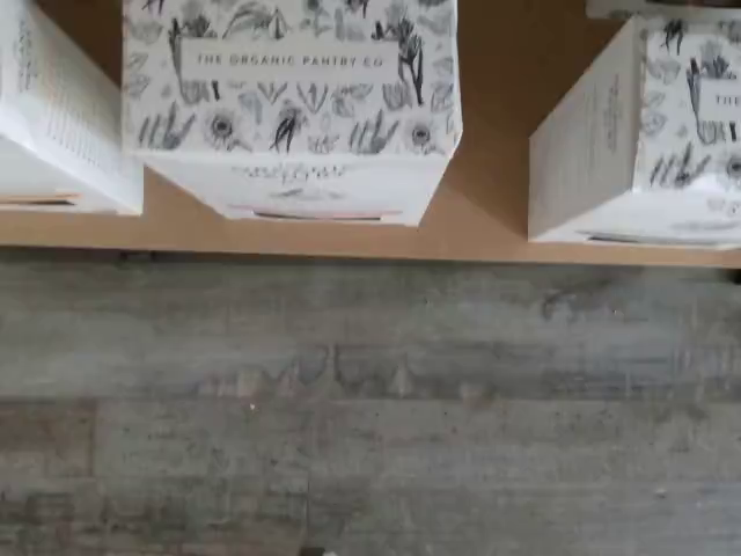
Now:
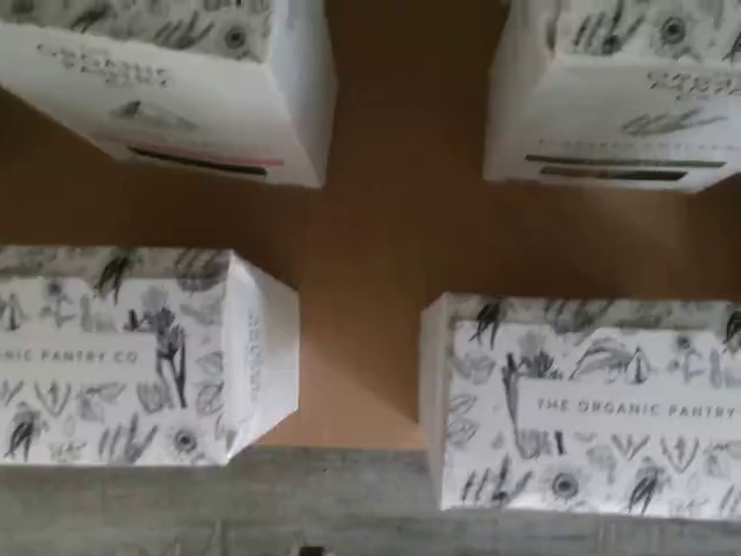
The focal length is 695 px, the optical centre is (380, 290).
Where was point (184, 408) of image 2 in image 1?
[421, 106]
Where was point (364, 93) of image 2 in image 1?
out of view
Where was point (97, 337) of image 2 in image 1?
[349, 44]
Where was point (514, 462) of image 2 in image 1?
[696, 148]
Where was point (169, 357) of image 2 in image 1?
[409, 62]
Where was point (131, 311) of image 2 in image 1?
[377, 22]
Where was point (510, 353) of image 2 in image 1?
[693, 58]
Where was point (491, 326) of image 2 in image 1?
[677, 36]
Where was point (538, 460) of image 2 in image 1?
[716, 146]
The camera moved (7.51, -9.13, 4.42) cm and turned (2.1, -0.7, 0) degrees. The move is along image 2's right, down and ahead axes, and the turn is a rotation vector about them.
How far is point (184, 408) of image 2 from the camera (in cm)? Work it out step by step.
Same point in image 1: (421, 106)
Lens distortion: small
Without the rotation = (421, 106) rotated by (-2.1, 0.7, 0) degrees = (429, 133)
Disparity in y = 133 - 408 = -275 px
Pixels from centre = 133 - 290 = -157 px
Depth = (focal length · move down - pixels from centre · move ahead) / disparity = (695 · (-9.13) - (-157) · 4.42) / (-275) = (-6345.35 - (-693.94)) / (-275) = -5651.41 / (-275) = 20.6 cm
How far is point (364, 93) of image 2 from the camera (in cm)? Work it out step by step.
Same point in image 1: out of view, so can't triangulate
Depth by eye ≈ 40.1 cm
